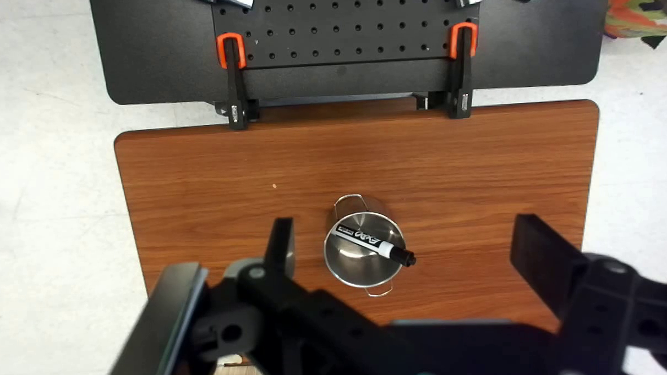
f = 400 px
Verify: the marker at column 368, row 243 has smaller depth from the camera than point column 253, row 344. no
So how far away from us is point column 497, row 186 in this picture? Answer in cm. 51.7 centimeters
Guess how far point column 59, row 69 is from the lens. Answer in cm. 125.0 centimeters
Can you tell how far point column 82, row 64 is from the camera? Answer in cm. 124.7 centimeters
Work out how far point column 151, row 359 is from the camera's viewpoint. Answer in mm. 79 millimeters
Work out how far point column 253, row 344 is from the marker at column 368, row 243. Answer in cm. 37.9 centimeters
